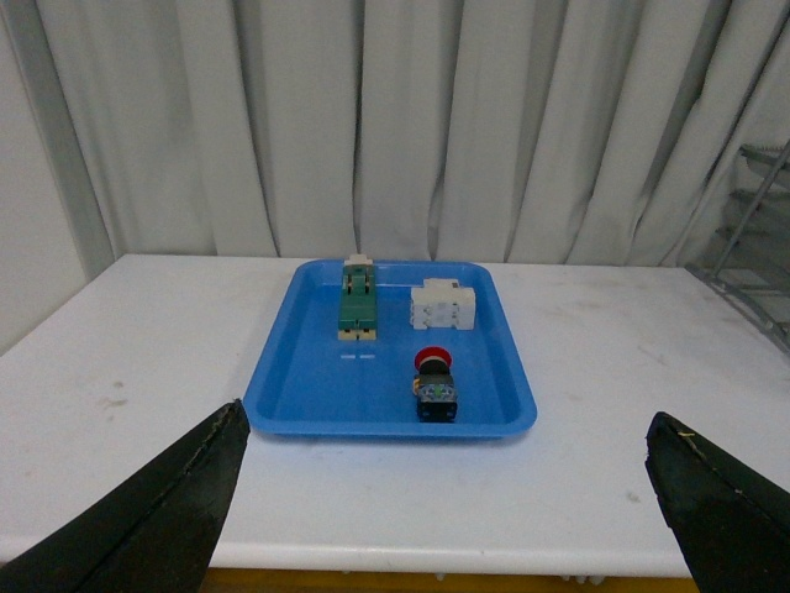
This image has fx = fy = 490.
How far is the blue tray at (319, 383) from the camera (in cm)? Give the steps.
Real size ≈ 25.8 cm
Edge pixels: (264, 347), (516, 351)
Size in pixels = √((516 - 264)² + (351 - 347)²) = 252 px
Distance = focal length · real size / size in pixels = 490 · 25.8 / 252 = 50.2 cm
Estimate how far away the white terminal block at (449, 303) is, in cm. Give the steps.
Real size ≈ 7.4 cm
Edge pixels: (411, 303), (474, 303)
Size in pixels = 474 - 411 = 63 px
Distance = focal length · real size / size in pixels = 490 · 7.4 / 63 = 57.6 cm
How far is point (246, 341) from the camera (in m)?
0.57
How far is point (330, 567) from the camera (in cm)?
34.9
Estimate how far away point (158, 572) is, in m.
0.07
